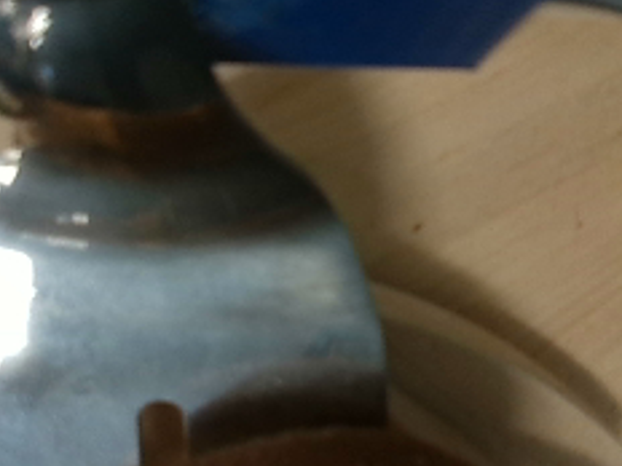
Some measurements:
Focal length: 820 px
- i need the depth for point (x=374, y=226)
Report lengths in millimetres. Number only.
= 119
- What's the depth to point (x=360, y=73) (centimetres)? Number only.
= 11.2
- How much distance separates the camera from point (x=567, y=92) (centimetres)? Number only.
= 11.8
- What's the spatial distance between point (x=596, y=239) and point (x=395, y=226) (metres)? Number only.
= 0.032
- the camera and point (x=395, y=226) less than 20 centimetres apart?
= Yes
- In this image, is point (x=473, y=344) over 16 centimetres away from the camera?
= No
